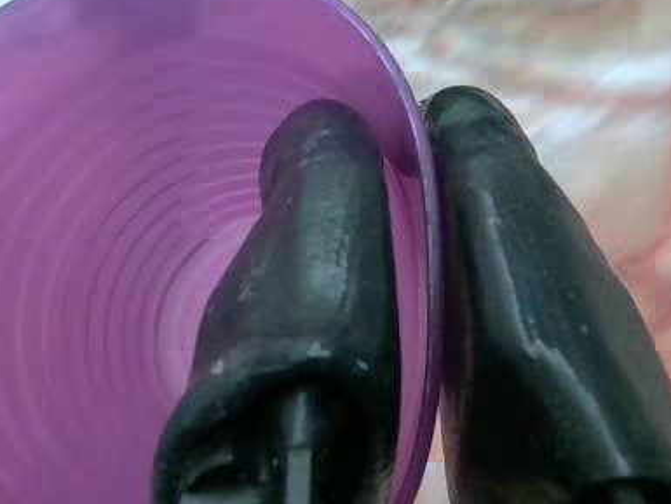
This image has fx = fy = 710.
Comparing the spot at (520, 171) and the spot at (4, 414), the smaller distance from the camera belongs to the spot at (520, 171).
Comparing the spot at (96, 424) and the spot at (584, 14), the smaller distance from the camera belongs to the spot at (96, 424).
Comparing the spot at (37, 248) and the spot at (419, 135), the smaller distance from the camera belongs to the spot at (419, 135).
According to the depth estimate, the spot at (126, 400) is 14 centimeters from the camera.
